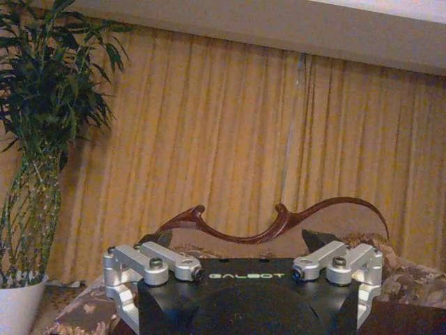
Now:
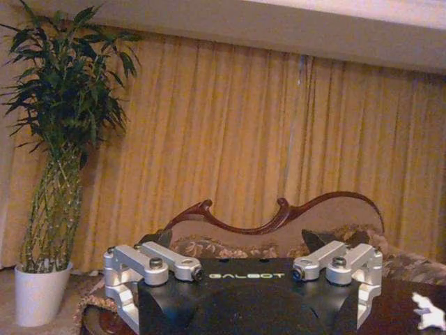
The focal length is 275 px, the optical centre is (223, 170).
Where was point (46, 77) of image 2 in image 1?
[20, 67]
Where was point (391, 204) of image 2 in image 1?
[393, 211]
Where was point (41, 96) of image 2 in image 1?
[14, 88]
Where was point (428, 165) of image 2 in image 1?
[431, 170]
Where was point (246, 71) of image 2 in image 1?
[242, 69]
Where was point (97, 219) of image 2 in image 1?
[80, 225]
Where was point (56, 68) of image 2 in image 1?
[32, 58]
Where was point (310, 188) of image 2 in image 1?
[309, 194]
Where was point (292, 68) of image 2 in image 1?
[290, 66]
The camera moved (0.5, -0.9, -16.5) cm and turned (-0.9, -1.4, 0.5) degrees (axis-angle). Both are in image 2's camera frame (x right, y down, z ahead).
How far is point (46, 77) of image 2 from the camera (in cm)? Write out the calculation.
Match in image 1: (20, 67)
Lens distortion: small
Without the rotation = (20, 67) rotated by (0.9, 1.4, -0.5) degrees = (28, 66)
Parallax in x = 28 - 46 = -18 px
Pixels from centre = 28 - 223 = -195 px
Depth = (focal length * move right - pixels from centre * move ahead) / parallax = (275 * 0.5 - (-195) * (-16.5)) / (-18) = (137.5 - 3217.5) / (-18) = -3080 / (-18) = 171.1 cm
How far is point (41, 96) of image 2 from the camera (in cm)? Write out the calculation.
Match in image 1: (14, 88)
Lens distortion: small
Without the rotation = (14, 88) rotated by (0.9, 1.4, -0.5) degrees = (23, 87)
Parallax in x = 23 - 41 = -18 px
Pixels from centre = 23 - 223 = -200 px
Depth = (focal length * move right - pixels from centre * move ahead) / parallax = (275 * 0.5 - (-200) * (-16.5)) / (-18) = (137.5 - 3300) / (-18) = -3162.5 / (-18) = 175.7 cm
